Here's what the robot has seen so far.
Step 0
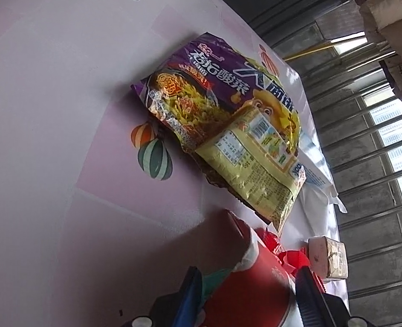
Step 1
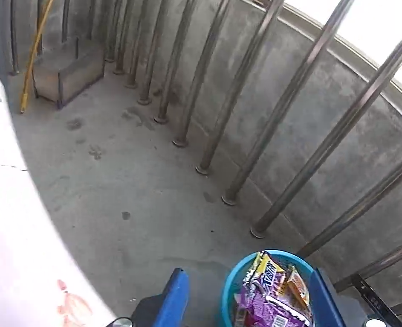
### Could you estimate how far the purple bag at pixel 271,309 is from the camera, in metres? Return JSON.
{"value_m": 0.400}

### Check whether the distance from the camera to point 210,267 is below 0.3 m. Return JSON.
{"value": false}

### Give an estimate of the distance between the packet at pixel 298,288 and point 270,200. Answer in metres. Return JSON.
{"value_m": 0.433}

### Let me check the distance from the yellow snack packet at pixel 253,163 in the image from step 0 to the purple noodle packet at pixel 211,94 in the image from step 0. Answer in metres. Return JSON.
{"value_m": 0.087}

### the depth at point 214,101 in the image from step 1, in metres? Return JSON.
{"value_m": 0.894}

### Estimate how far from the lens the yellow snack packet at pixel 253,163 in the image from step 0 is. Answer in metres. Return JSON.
{"value_m": 0.219}

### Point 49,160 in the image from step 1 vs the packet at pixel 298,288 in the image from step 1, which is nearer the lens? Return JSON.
{"value": "packet at pixel 298,288 in the image from step 1"}

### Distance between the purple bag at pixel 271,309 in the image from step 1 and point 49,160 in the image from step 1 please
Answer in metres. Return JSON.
{"value_m": 0.790}

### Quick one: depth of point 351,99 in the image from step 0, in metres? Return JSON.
{"value_m": 1.258}

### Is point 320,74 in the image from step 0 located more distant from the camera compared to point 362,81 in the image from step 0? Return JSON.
{"value": true}

